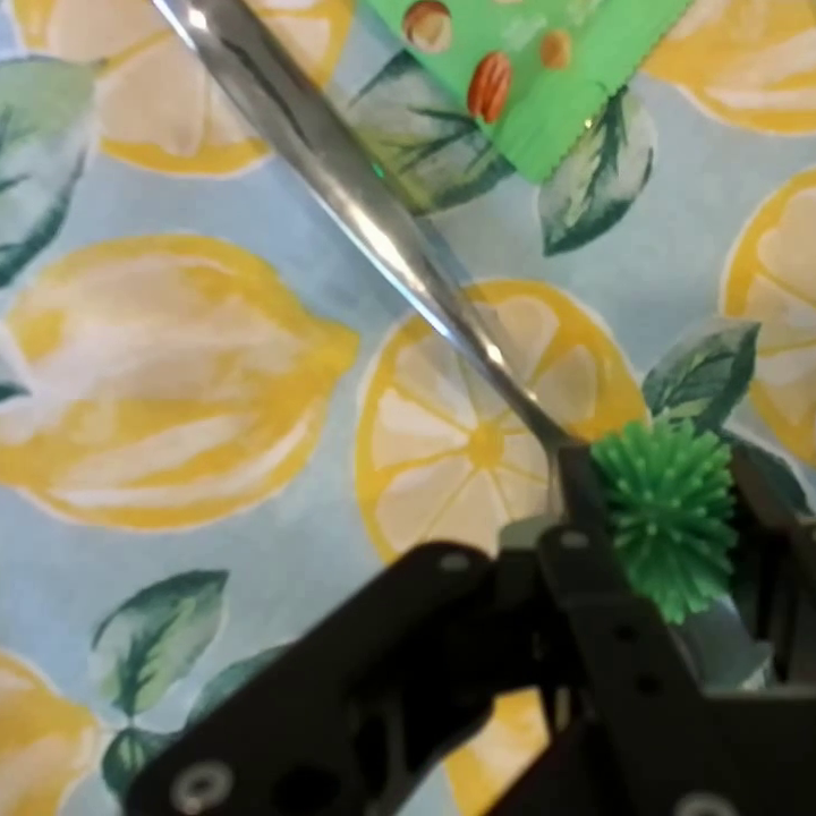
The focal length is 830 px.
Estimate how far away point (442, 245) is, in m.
0.19
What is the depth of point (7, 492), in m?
0.19
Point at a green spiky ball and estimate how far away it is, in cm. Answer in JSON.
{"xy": [663, 472], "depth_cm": 15.7}
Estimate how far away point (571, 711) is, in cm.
9.9
